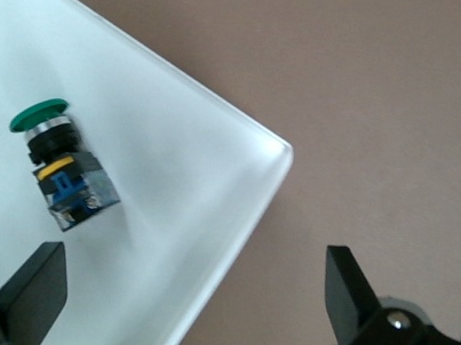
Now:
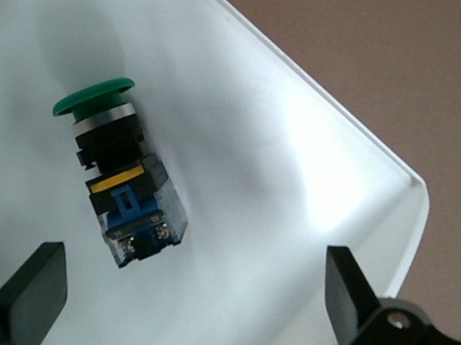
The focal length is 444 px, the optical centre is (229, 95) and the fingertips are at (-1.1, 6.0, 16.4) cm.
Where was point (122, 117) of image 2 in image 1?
[58, 124]
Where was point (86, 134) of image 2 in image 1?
[33, 140]
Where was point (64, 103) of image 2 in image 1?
[15, 120]
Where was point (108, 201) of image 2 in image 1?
[50, 185]
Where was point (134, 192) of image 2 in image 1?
[67, 175]
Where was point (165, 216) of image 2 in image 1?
[91, 190]
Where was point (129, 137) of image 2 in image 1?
[63, 138]
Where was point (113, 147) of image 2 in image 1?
[51, 146]
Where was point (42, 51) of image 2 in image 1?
[4, 91]
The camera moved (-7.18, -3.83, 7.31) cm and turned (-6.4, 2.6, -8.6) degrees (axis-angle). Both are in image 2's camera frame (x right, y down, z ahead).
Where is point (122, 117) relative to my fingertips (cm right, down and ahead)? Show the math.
In image 1: (58, 124)
Lens distortion: small
Without the rotation = (58, 124) rotated by (6.4, -2.6, 8.6) degrees = (35, 47)
Disparity in x = 35 - 122 = -87 px
Pixels from centre = 35 - 229 = -194 px
Depth = (focal length * move right - pixels from centre * move ahead) / disparity = (444 * (-7.18) - (-194) * 7.31) / (-87) = (-3187.92 - (-1418.14)) / (-87) = -1769.78 / (-87) = 20.3 cm
Right of the camera = (x - centre x) * depth / focal length = (122 - 229) * 20.3 / 444 = -4.9 cm
Down from the camera = (y - centre y) * depth / focal length = (117 - 95) * 20.3 / 444 = 1.0 cm
From the fingertips = (right, down, depth) - fingertips = (-4.9, 1.0, 20.3) - (-1.1, 6.0, 16.4) = (-3.8, -5.0, 3.9) cm
Between the fingers? no
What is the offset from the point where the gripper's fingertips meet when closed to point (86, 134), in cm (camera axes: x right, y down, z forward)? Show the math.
In image 1: (33, 140)
Lens distortion: small
Without the rotation = (33, 140) rotated by (6.4, -2.6, 8.6) degrees = (8, 59)
Disparity in x = 8 - 86 = -78 px
Pixels from centre = 8 - 229 = -221 px
Depth = (focal length * move right - pixels from centre * move ahead) / disparity = (444 * (-7.18) - (-221) * 7.31) / (-78) = (-3187.92 - (-1615.51)) / (-78) = -1572.41 / (-78) = 20.2 cm
Right of the camera = (x - centre x) * depth / focal length = (86 - 229) * 20.2 / 444 = -6.5 cm
Down from the camera = (y - centre y) * depth / focal length = (134 - 95) * 20.2 / 444 = 1.8 cm
From the fingertips = (right, down, depth) - fingertips = (-6.5, 1.8, 20.2) - (-1.1, 6.0, 16.4) = (-5.4, -4.2, 3.8) cm
Between the fingers? no
